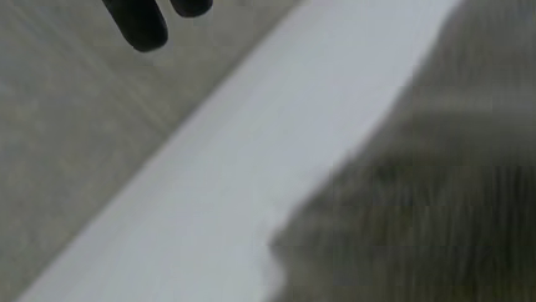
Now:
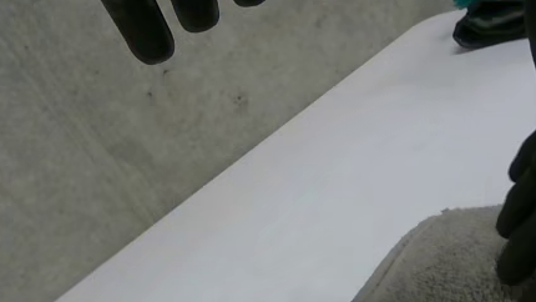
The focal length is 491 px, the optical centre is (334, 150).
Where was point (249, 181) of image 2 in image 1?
[258, 71]
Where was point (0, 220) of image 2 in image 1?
[15, 150]
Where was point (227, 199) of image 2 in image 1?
[237, 92]
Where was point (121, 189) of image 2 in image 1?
[131, 103]
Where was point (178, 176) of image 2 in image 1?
[189, 83]
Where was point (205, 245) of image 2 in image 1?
[214, 138]
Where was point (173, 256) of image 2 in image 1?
[187, 157]
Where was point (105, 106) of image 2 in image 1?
[94, 18]
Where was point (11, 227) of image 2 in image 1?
[28, 156]
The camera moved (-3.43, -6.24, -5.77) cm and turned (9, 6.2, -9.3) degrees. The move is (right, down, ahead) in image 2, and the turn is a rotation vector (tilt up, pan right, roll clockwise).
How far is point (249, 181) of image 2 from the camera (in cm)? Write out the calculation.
Same point in image 1: (258, 71)
Lens distortion: small
Corrected for the turn = (258, 71) rotated by (-9, -6.2, 9.3) degrees = (212, 132)
Parallax in y = 132 − 181 = -49 px
Pixels from centre = 132 − 150 = -18 px
Depth = (focal length × move down − pixels from centre × move ahead) / parallax = (491 × (-6.24) − (-18) × (-5.77)) / (-49) = (-3063.84 − 103.86) / (-49) = -3167.7 / (-49) = 64.6 cm
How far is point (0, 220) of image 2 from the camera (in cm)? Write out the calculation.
Same point in image 1: (15, 150)
Lens distortion: small
Corrected for the turn = (15, 150) rotated by (-9, -6.2, 9.3) degrees = (-70, 170)
Parallax in x = -70 − 0 = -70 px
Pixels from centre = -70 − 334 = -404 px
Depth = (focal length × move right − pixels from centre × move ahead) / parallax = (491 × (-3.43) − (-404) × (-5.77)) / (-70) = (-1684.13 − 2331.08) / (-70) = -4015.21 / (-70) = 57.4 cm
